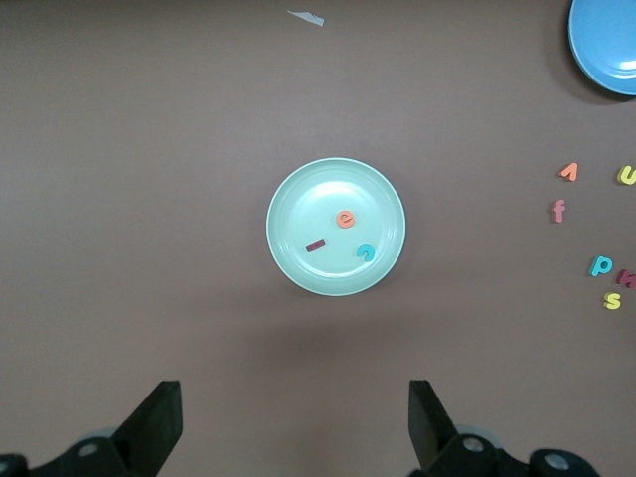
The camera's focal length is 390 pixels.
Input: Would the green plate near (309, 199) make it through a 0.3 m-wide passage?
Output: yes
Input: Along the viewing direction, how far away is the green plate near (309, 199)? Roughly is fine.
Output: 56 cm
